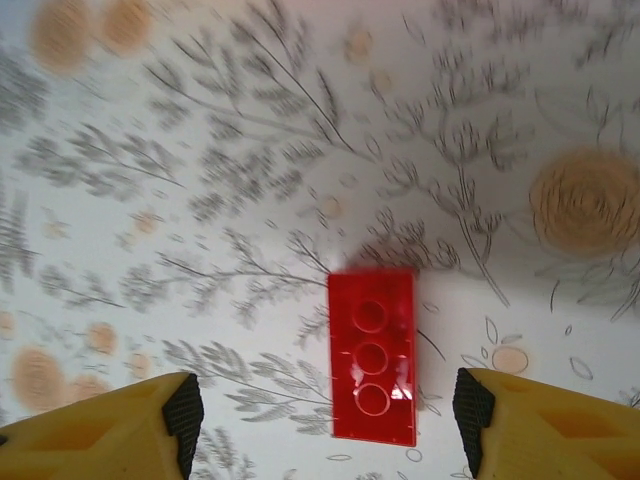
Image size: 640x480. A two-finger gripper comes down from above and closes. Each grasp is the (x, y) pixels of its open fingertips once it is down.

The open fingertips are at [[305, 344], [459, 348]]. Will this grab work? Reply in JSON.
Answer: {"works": true}

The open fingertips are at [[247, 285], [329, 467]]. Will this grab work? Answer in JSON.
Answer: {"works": false, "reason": "misses"}

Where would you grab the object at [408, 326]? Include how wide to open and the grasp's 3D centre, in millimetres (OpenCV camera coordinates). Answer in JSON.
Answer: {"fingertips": [[313, 339], [447, 347]], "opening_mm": 55, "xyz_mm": [22, 42, 160]}

